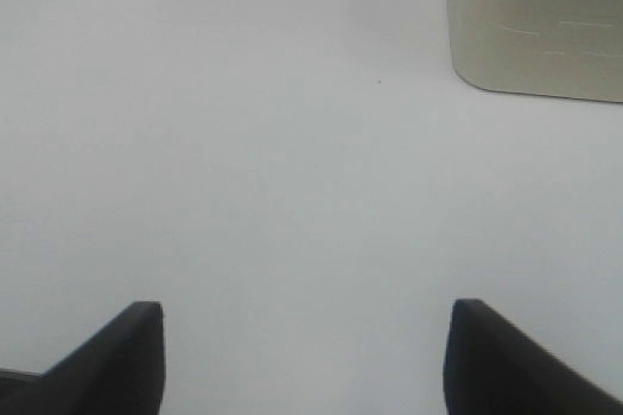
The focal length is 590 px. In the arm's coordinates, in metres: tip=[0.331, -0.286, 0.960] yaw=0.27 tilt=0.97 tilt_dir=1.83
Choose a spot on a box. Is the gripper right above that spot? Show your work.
Box: at (566, 7)
Spot straight below the gripper: below the picture
Gap right in the picture ~ 0.175 m
Gap up in the picture ~ 0.268 m
Picture right, in the arm's axes = (cos(yaw), sin(yaw)) = (cos(0.27), sin(0.27)) = (0.964, 0.267)
Picture up, in the arm's axes = (-sin(yaw), cos(yaw)) = (-0.267, 0.964)
Move = gap right * picture right + gap up * picture up = 0.175 * (0.964, 0.267) + 0.268 * (-0.267, 0.964) = (0.097, 0.305) m
New position = tip + move = (0.331, -0.286) + (0.097, 0.305) = (0.428, 0.019) m
Distance to move = sqrt(0.097**2 + 0.305**2) = 0.320 m
Lined up (within 0.02 m)? 0.320 >= 0.02, so no
